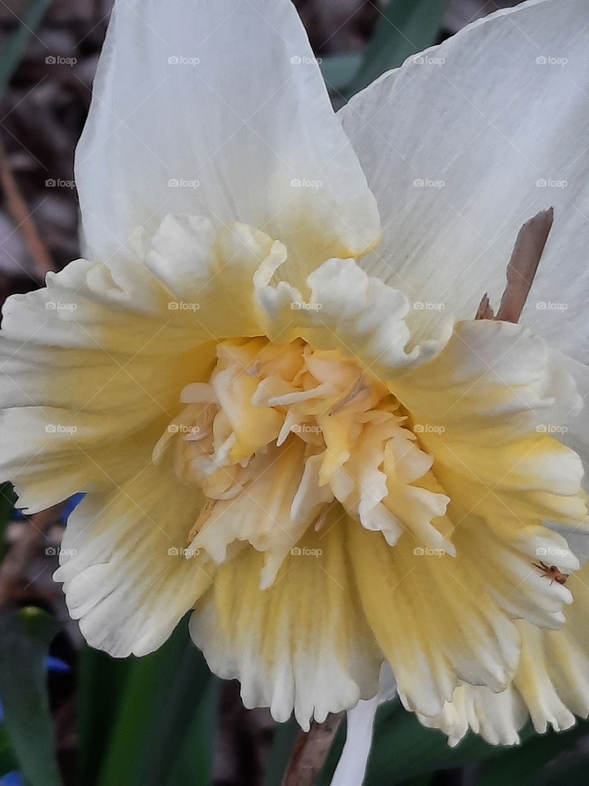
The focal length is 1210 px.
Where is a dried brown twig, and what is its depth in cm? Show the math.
Position in the image: (521, 269)
Edges: (498, 319), (549, 207)
Apparent span = √((549 − 498)² + (319 − 207)²) = 123 px
True span ≈ 1.1 cm
Distance = focal length × true span ÷ apparent span = 1210 × 1.1 ÷ 123 = 10.8 cm
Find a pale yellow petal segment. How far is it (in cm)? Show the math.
Position in the image: (291, 631)
Edges: (229, 562), (355, 704)
Apparent span = √((355 − 229)² + (704 − 562)²) = 190 px
True span ≈ 2.0 cm
Distance = focal length × true span ÷ apparent span = 1210 × 2.0 ÷ 190 = 12.7 cm
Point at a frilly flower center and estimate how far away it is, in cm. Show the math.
Position in the image: (297, 451)
Edges: (172, 420), (445, 496)
Apparent span = √((445 − 172)² + (496 − 420)²) = 283 px
True span ≈ 2.7 cm
Distance = focal length × true span ÷ apparent span = 1210 × 2.7 ÷ 283 = 11.5 cm
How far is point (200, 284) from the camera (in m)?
0.110
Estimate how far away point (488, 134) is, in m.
0.117
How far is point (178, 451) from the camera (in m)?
0.122
